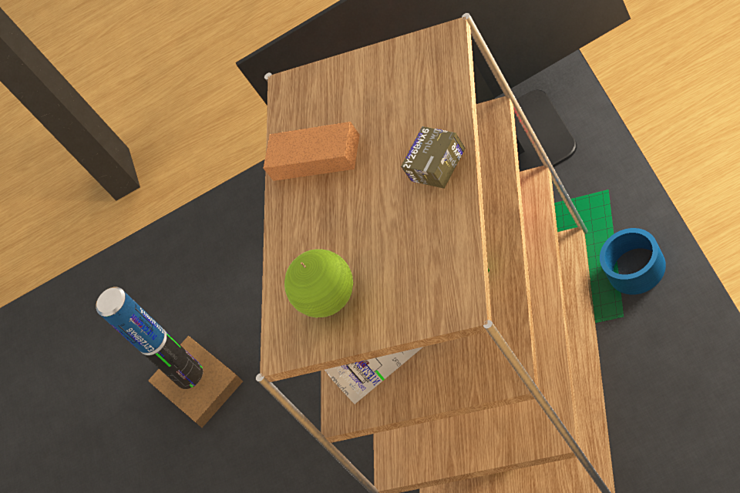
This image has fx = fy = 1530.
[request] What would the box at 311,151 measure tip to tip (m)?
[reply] about 0.13 m
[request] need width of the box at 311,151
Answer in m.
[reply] about 0.06 m
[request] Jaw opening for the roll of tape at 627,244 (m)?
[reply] about 0.09 m
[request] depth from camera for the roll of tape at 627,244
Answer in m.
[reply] about 2.42 m
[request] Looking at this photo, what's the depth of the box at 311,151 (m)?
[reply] about 2.00 m
